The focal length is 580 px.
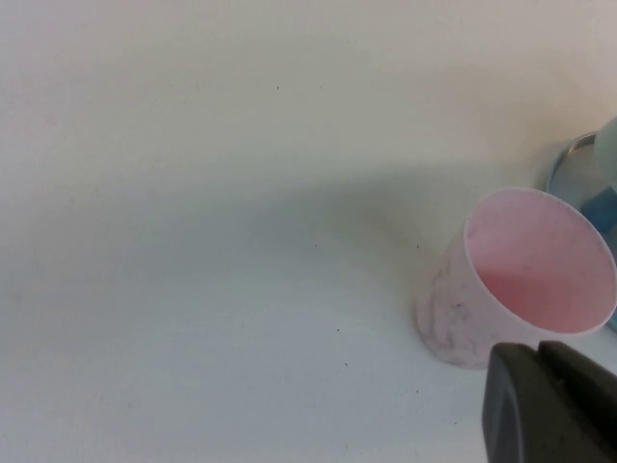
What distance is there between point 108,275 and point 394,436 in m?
0.181

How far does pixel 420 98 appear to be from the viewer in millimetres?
471

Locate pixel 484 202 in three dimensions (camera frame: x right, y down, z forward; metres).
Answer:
(0.090, -0.019, 0.292)

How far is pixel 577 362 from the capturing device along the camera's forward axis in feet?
0.331

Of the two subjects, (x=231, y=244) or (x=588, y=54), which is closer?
(x=231, y=244)

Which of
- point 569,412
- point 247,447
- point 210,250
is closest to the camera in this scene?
point 569,412

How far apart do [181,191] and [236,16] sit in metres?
0.180

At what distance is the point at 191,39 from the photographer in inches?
17.48

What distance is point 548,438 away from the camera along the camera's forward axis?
7.7cm

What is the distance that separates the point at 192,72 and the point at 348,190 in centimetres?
14.5

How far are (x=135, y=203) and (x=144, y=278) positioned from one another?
2.06 inches

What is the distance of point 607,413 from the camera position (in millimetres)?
86

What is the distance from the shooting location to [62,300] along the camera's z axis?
31.6 cm

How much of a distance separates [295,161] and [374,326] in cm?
13.0

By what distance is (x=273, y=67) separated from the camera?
0.450 metres

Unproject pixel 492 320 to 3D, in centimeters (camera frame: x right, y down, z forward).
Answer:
(8.7, 3.8, 27.2)

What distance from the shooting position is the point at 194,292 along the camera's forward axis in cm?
33.5

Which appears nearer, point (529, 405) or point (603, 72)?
point (529, 405)

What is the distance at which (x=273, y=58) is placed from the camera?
0.455m

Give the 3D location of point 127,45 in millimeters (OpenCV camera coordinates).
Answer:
(-128, -140, 425)

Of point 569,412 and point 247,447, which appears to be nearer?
point 569,412

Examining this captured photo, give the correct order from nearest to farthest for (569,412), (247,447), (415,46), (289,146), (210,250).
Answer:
(569,412) → (247,447) → (210,250) → (289,146) → (415,46)

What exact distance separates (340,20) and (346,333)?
289mm
